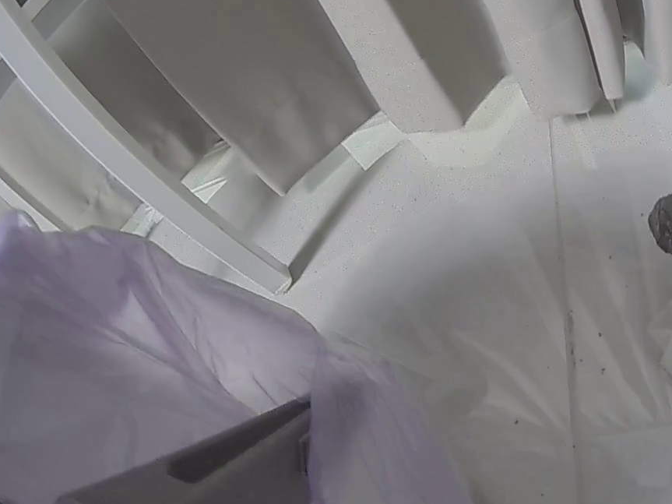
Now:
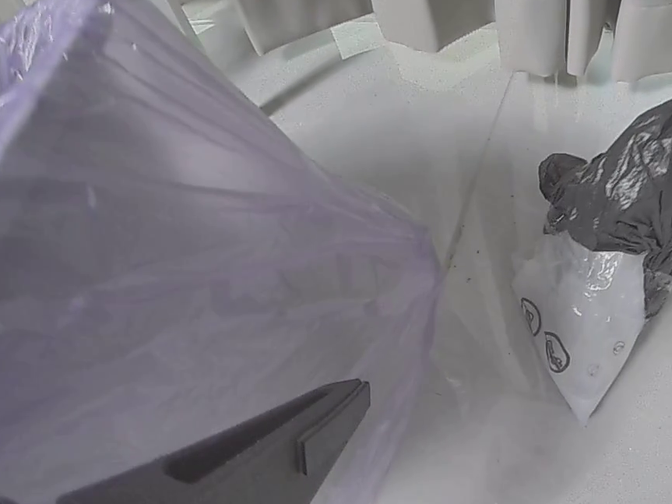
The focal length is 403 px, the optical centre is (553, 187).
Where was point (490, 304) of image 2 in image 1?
[639, 390]
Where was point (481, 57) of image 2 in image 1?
[509, 115]
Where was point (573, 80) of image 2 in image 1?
[614, 104]
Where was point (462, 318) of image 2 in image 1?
[613, 417]
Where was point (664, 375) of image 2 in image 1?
out of view
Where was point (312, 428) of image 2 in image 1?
on the gripper
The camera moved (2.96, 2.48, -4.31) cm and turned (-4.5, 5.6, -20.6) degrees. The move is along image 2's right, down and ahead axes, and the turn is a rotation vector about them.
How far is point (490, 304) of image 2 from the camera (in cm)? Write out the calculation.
Match in image 1: (639, 390)
Lens distortion: too large to triangulate
Estimated depth ≈ 26.5 cm
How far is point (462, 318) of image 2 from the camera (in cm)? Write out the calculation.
Match in image 1: (613, 417)
Lens distortion: too large to triangulate
Estimated depth ≈ 25.9 cm
